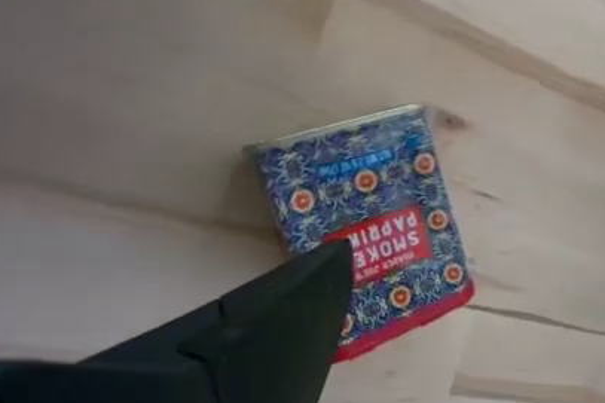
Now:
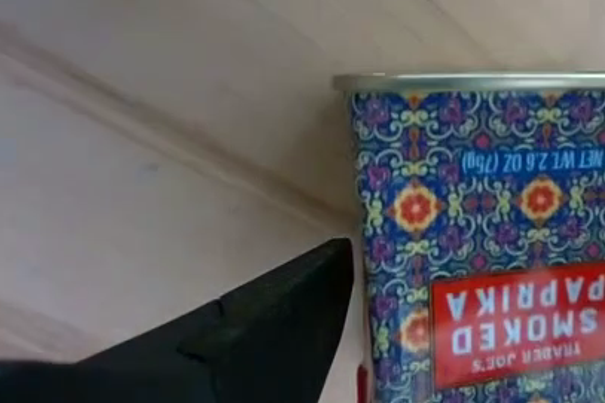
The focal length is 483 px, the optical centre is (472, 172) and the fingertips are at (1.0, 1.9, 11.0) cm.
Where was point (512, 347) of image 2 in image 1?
[375, 261]
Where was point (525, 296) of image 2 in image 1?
[374, 233]
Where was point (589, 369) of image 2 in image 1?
[421, 264]
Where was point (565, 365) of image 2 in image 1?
[407, 264]
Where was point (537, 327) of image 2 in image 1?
[386, 248]
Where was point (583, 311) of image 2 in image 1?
[408, 234]
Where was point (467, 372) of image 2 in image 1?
[354, 281]
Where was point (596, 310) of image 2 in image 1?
[415, 231]
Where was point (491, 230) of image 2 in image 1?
[345, 203]
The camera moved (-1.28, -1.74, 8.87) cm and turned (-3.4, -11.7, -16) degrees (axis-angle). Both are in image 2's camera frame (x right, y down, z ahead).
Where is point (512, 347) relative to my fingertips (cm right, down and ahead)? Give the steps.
In image 1: (375, 261)
Lens distortion: small
Corrected for the turn = (375, 261) rotated by (3.4, 11.7, 16) degrees = (458, 214)
Shift in y = 214 - 347 = -133 px
Pixels from centre = 214 - 172 = 42 px
Depth = (focal length × move down - pixels from centre × move ahead) / shift = (483 × (-1.74) - 42 × 8.87) / (-133) = (-840.42 - 372.54) / (-133) = -1212.96 / (-133) = 9.1 cm
Right of the camera = (x - centre x) × depth / focal length = (512 - 472) × 9.1 / 483 = 0.8 cm
Down from the camera = (y - centre y) × depth / focal length = (347 - 172) × 9.1 / 483 = 3.3 cm
From the fingertips = (right, down, depth) - fingertips = (0.8, 3.3, 9.1) - (1.0, 1.9, 11.0) = (-0.2, 1.4, -1.9) cm
Between the fingers? yes
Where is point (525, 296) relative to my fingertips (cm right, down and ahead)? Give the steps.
In image 1: (374, 233)
Lens distortion: small
Corrected for the turn = (374, 233) rotated by (3.4, 11.7, 16) degrees = (464, 188)
Shift in y = 188 - 296 = -108 px
Pixels from centre = 188 - 172 = 16 px
Depth = (focal length × move down - pixels from centre × move ahead) / shift = (483 × (-1.74) - 16 × 8.87) / (-108) = (-840.42 - 141.92) / (-108) = -982.34 / (-108) = 9.1 cm
Right of the camera = (x - centre x) × depth / focal length = (525 - 472) × 9.1 / 483 = 1.0 cm
Down from the camera = (y - centre y) × depth / focal length = (296 - 172) × 9.1 / 483 = 2.3 cm
From the fingertips = (right, down, depth) - fingertips = (1.0, 2.3, 9.1) - (1.0, 1.9, 11.0) = (0.0, 0.4, -1.9) cm
Between the fingers? yes
